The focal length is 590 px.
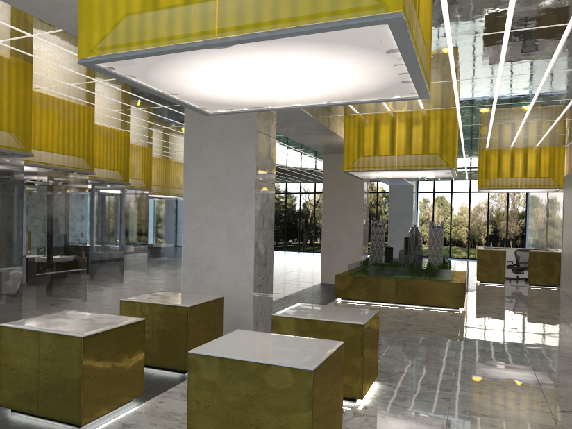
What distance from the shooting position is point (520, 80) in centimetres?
1579

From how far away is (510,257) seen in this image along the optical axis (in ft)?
105

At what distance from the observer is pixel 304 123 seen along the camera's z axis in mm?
17820

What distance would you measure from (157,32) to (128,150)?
17.4 metres

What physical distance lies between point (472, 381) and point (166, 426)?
5.64m

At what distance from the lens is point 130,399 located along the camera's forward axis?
24.8ft

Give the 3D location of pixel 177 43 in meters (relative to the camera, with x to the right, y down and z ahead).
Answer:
(-0.99, -1.61, 5.55)

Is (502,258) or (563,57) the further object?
(502,258)

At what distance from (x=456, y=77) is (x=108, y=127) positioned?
1152 centimetres

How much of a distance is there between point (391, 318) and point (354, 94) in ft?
33.6

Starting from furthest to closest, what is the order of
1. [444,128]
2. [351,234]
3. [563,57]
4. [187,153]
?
1. [351,234]
2. [444,128]
3. [563,57]
4. [187,153]

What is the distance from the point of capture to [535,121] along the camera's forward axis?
71.7ft

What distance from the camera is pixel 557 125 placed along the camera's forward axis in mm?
22854

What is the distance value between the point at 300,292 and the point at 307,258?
21150 millimetres

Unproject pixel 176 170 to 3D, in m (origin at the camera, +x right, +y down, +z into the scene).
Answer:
(-6.11, -2.55, 33.70)

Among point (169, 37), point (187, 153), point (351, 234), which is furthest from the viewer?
point (351, 234)

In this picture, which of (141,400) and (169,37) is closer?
(169,37)

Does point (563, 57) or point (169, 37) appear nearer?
point (169, 37)

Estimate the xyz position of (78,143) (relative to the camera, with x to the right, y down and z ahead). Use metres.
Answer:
(-5.89, -2.10, 16.41)

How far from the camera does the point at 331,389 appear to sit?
6597 mm

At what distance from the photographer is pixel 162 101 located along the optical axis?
16.7m

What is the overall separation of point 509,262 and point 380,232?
12.3 m

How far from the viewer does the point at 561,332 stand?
54.2ft
